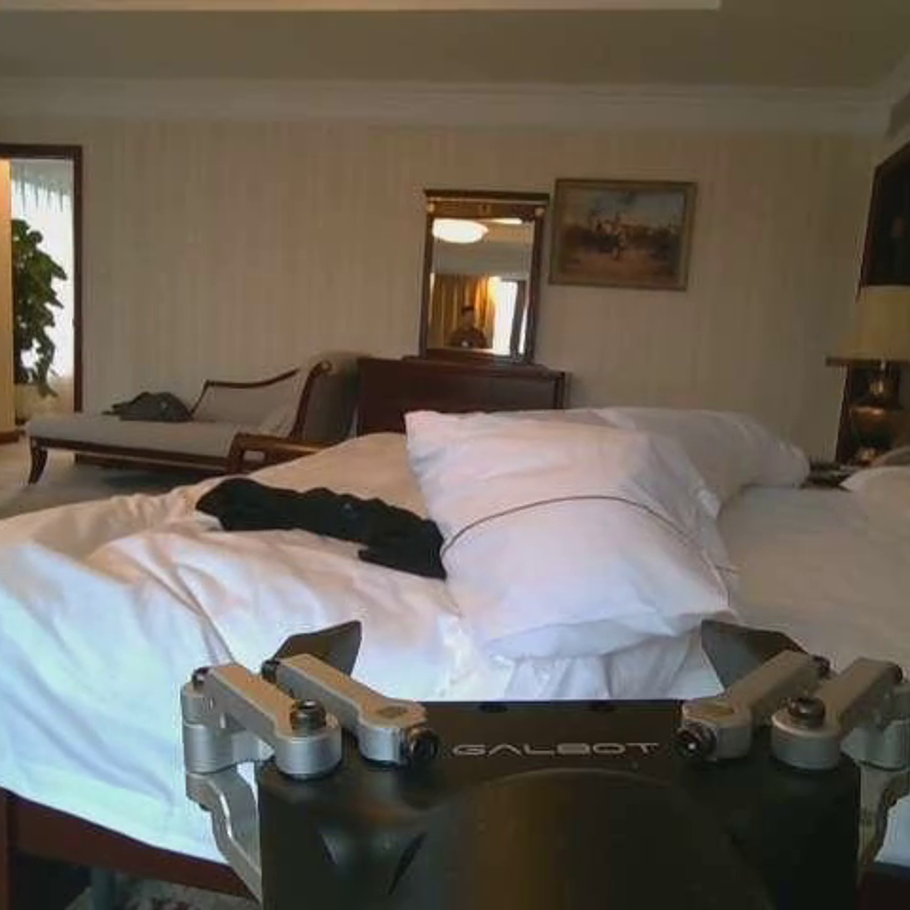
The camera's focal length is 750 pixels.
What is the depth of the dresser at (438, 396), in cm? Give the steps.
True span: about 111.2 cm
Edges: (359, 396), (564, 396)
Span in pixels = 564 - 359 = 205 px
Distance = focal length * true span / span in pixels = 750 * 111.2 / 205 = 406.8 cm
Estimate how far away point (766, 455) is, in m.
2.086
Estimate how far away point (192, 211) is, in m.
4.547
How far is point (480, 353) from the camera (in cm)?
435.0
